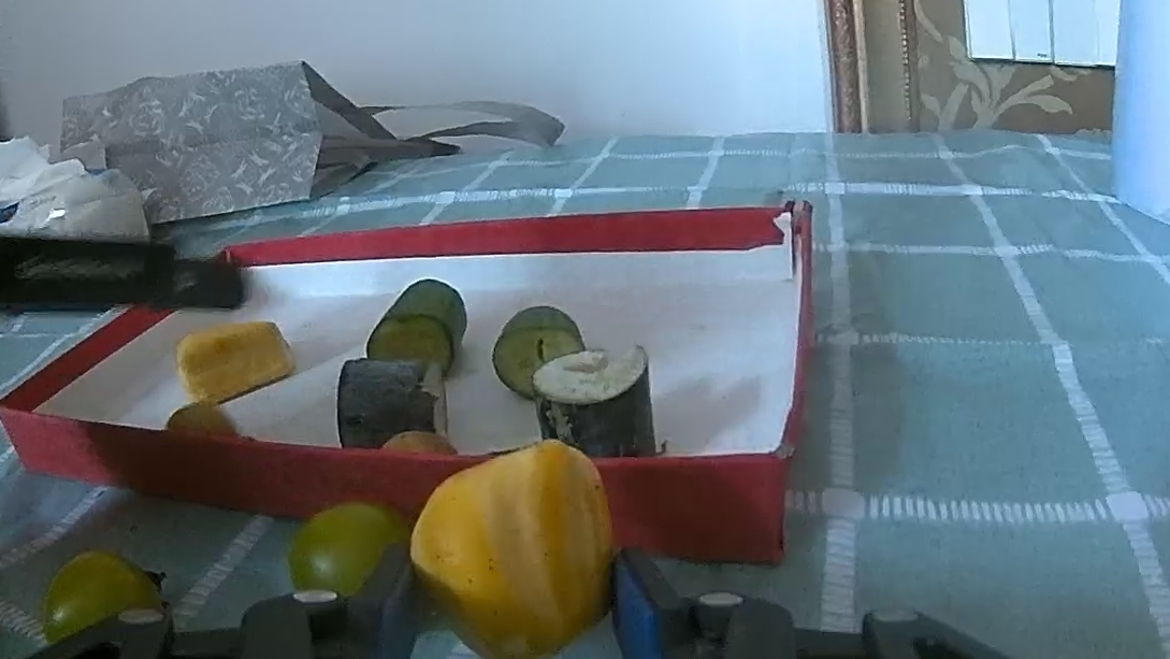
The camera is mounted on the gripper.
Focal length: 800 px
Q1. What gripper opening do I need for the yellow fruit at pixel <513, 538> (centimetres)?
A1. About 3.2 centimetres

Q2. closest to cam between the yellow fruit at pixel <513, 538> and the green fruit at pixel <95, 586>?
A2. The yellow fruit

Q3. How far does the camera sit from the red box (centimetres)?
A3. About 19.1 centimetres

